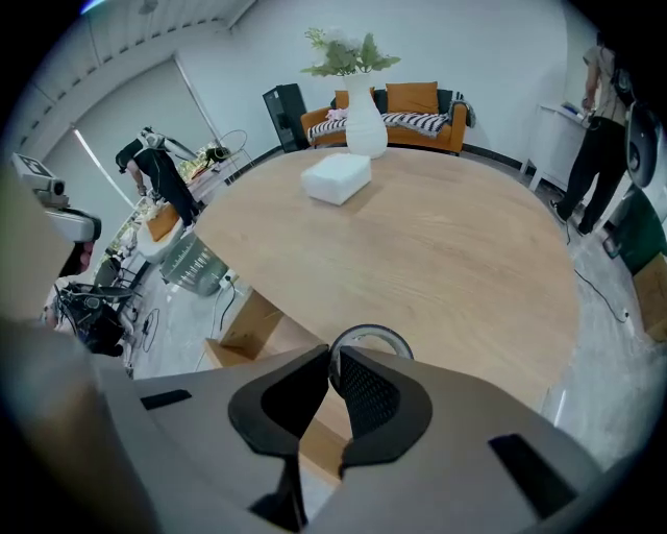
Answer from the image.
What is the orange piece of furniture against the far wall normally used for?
Sitting on

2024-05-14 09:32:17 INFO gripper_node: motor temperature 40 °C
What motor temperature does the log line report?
The log line reports a motor temperature of 40 °C.

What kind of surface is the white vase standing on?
It is standing on a light wood tabletop.

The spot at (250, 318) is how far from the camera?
10.5 inches.

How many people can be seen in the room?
There are two people in the room.

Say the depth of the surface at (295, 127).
70.2 inches.

